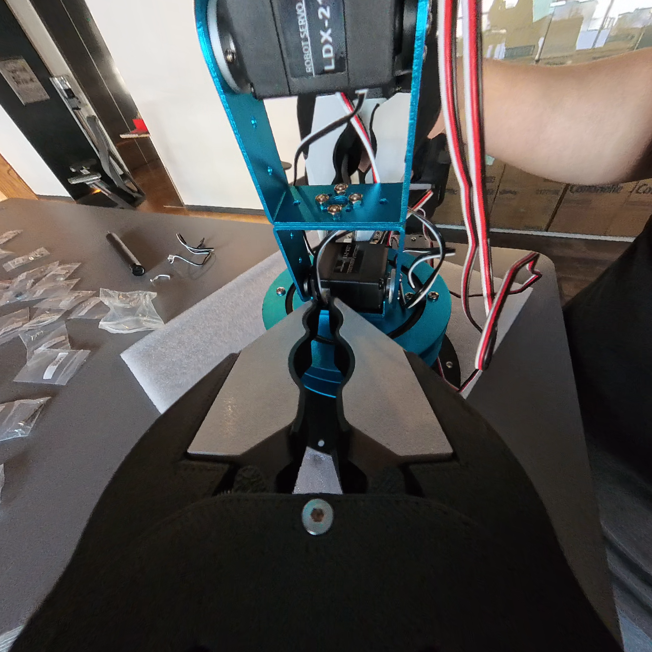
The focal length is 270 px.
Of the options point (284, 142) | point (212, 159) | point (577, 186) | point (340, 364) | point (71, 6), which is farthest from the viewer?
point (71, 6)

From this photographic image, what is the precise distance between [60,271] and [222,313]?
0.318m

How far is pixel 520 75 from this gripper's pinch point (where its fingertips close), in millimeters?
288

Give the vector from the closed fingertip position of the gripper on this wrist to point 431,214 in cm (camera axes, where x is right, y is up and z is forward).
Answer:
(66.1, 68.5, 156.7)

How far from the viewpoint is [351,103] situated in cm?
17.5

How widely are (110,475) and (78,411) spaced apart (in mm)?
80

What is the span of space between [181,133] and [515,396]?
3466mm

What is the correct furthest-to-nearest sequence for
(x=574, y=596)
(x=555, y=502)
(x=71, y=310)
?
1. (x=71, y=310)
2. (x=555, y=502)
3. (x=574, y=596)

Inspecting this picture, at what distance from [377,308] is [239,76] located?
0.113 m

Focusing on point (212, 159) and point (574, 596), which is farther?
point (212, 159)

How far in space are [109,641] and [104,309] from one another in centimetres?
38.7

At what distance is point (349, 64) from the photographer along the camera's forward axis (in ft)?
0.228

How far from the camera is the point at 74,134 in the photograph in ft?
13.032

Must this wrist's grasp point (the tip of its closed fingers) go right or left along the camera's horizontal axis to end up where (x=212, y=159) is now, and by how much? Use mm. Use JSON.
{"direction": "left", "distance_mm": 1132}

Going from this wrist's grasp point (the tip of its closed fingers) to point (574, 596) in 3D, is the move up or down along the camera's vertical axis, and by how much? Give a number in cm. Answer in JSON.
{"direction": "down", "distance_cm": 5.8}

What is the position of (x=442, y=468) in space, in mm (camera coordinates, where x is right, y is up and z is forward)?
(26, -32, 62)

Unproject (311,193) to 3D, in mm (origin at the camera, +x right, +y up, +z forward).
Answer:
(-6, 59, 121)

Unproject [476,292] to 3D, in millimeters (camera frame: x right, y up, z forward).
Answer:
(152, 34, 277)

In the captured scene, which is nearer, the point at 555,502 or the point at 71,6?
the point at 555,502

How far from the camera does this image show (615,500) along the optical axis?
0.647 feet

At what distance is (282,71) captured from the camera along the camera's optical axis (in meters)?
0.072

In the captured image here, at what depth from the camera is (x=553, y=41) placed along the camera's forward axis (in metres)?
1.484

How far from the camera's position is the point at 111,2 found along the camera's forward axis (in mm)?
2067

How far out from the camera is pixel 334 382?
15.2 centimetres

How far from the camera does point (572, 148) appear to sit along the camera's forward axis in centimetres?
26.0

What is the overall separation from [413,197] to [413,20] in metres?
0.154

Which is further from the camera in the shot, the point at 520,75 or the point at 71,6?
the point at 71,6
